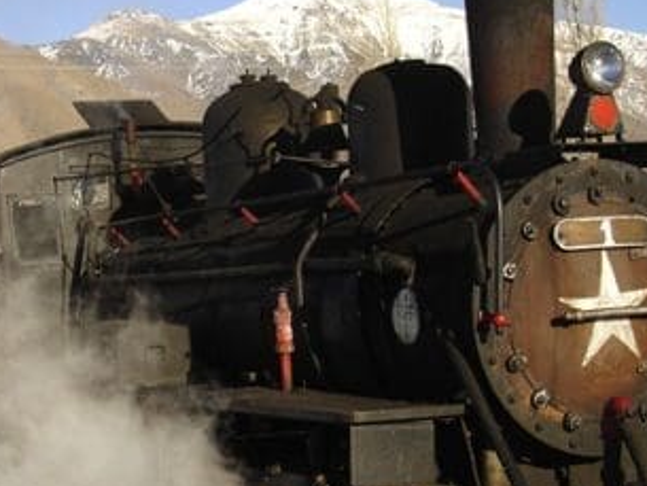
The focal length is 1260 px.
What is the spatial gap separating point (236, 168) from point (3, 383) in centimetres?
213

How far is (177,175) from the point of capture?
8.28 m

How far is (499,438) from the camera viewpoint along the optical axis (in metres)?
4.63

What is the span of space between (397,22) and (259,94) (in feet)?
60.1

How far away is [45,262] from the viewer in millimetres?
8093

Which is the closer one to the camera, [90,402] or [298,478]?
[298,478]

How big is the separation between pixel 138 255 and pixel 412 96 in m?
2.12

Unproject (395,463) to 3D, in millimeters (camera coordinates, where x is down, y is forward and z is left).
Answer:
(834, 4786, -271)

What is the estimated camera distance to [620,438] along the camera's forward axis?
4599 mm

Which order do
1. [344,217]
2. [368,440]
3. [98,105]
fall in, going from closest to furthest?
[368,440]
[344,217]
[98,105]

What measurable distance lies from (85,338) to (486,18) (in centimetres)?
301

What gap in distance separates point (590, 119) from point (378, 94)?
4.30 ft

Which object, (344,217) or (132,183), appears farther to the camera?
(132,183)

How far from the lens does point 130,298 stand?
7.27m

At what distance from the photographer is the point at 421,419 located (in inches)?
189

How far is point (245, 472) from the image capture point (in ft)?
18.8

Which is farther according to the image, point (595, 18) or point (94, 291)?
point (595, 18)

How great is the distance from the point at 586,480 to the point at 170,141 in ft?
14.8

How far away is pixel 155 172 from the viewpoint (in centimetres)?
831

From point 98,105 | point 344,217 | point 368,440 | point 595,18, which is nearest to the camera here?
point 368,440

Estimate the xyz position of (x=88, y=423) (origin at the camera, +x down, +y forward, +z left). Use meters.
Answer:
(0.96, 6.60, 1.25)

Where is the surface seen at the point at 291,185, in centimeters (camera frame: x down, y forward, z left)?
(-31, 680, 17)

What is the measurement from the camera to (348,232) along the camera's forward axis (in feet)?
18.2
